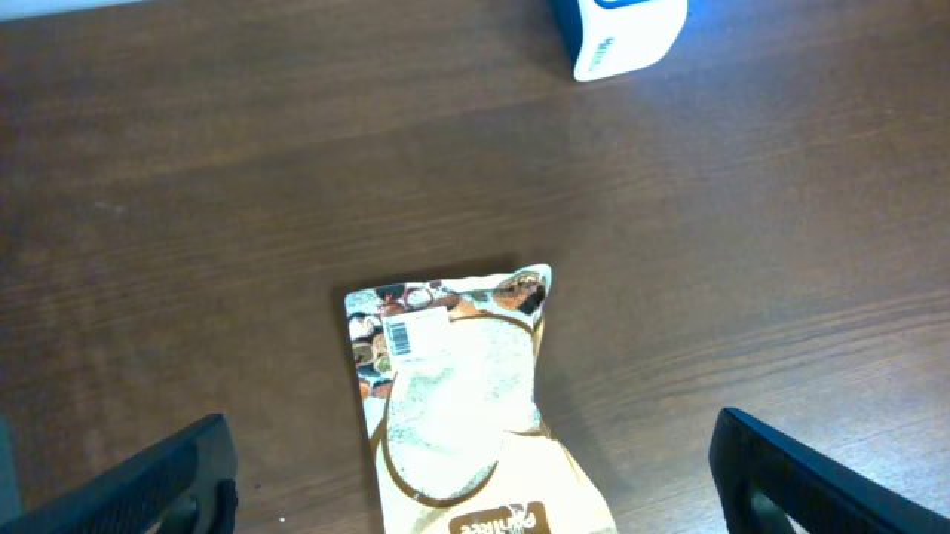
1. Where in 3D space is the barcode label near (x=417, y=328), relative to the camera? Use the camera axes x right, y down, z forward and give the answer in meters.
(-0.044, 0.045, 0.358)
